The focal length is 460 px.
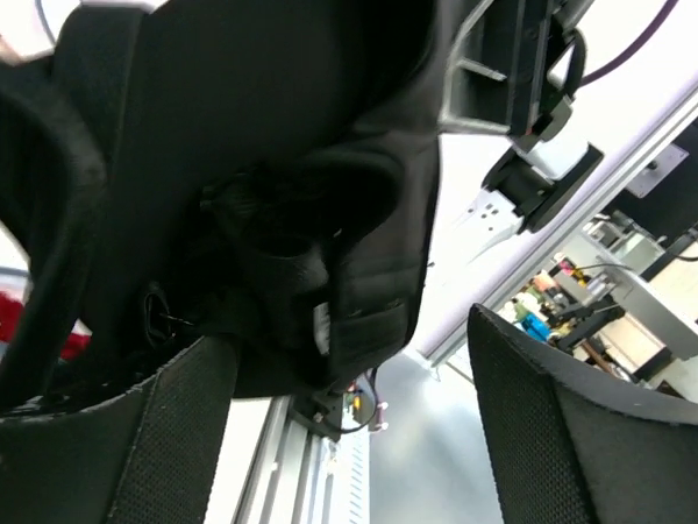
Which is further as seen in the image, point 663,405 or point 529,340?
point 529,340

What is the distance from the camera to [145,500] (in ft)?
0.276

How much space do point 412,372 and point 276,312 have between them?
0.747 meters

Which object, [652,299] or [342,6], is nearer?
[342,6]

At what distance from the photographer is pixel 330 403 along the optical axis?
0.559 meters

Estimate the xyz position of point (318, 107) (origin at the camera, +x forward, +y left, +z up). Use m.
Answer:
(0.115, 0.008, 0.039)

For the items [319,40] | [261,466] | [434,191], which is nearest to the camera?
[319,40]

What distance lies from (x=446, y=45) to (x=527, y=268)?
2.556 feet

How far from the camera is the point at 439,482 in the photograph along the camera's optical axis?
61.0cm

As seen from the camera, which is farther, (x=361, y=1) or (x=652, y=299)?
(x=652, y=299)

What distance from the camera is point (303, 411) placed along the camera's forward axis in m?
0.517

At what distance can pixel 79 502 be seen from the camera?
67 millimetres

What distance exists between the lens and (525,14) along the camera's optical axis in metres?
0.196

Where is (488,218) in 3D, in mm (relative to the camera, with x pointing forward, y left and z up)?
(559, -171, 54)

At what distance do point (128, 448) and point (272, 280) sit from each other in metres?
0.055

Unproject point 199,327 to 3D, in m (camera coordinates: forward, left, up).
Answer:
(0.124, 0.041, -0.018)

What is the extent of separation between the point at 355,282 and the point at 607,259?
40.67 inches

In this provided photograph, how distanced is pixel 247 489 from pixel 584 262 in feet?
2.902

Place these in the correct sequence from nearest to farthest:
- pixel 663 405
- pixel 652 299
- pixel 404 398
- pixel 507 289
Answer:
1. pixel 663 405
2. pixel 404 398
3. pixel 507 289
4. pixel 652 299

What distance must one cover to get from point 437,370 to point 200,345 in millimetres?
867

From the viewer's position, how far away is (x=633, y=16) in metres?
0.704

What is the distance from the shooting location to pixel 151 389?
3.41 inches

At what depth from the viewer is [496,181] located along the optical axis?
0.575 m
